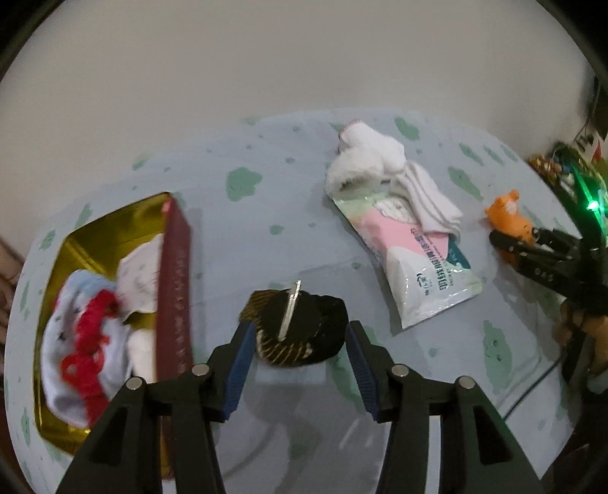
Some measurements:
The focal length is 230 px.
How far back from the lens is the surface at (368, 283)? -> 18.4cm
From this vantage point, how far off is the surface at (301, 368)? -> 15.0cm
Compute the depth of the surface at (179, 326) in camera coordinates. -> 14.9cm
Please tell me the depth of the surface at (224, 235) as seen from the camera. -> 22.0cm
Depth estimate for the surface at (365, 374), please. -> 8.1cm
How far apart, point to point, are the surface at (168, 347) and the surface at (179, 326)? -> 2.7cm
